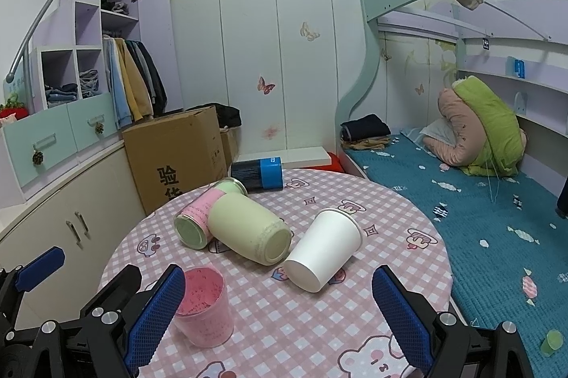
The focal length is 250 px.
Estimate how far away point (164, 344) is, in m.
0.22
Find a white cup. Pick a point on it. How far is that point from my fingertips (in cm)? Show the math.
Where the fingertips would meet: at (278, 268), depth ≈ 12.9 cm
White cup: at (323, 250), depth ≈ 26.7 cm
Ahead = object depth − fingertip depth = 26.7 − 12.9 = 13.8 cm
Right of the fingertips ≈ 5.1 cm
Down from the fingertips ≈ 2.0 cm
Distance = √(ahead² + right² + down²) = √(13.8² + 5.1² + 2.0²) = 14.8 cm
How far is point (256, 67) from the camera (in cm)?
154.8
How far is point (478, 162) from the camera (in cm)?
105.0
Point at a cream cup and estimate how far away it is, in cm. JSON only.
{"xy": [249, 234], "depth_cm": 30.4}
